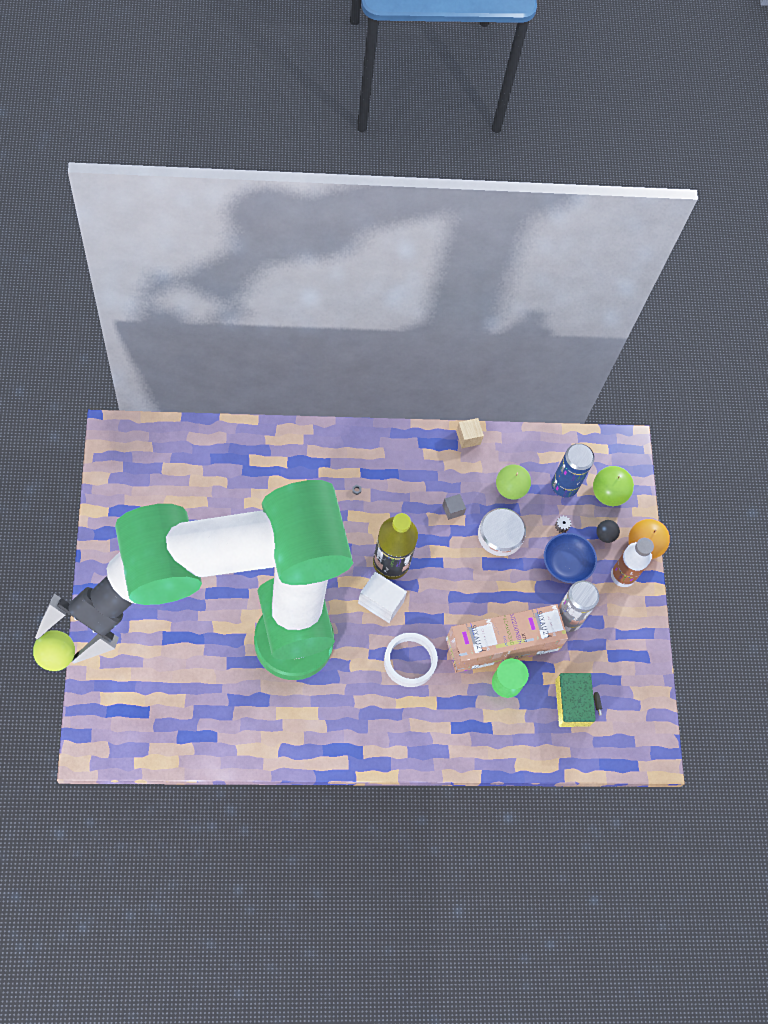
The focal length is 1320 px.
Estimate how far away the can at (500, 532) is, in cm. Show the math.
True span ≈ 9.1 cm
Edge pixels: (491, 553), (512, 510)
Span in pixels = √((512 − 491)² + (553 − 510)²) = 48 px
Depth = focal length × true span ÷ span in pixels = 1320 × 9.1 ÷ 48 = 250.2 cm
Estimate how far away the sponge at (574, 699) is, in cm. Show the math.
True span ≈ 9.2 cm
Edge pixels: (573, 673), (577, 726)
Span in pixels = √((577 − 573)² + (726 − 673)²) = 53 px
Depth = focal length × true span ÷ span in pixels = 1320 × 9.2 ÷ 53 = 229.1 cm
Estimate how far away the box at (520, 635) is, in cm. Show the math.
True span ≈ 20.3 cm
Edge pixels: (449, 650), (563, 626)
Span in pixels = √((563 − 449)² + (650 − 626)²) = 116 px
Depth = focal length × true span ÷ span in pixels = 1320 × 20.3 ÷ 116 = 231.0 cm
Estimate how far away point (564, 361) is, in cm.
286.9
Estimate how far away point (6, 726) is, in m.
2.97
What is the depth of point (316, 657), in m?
2.29
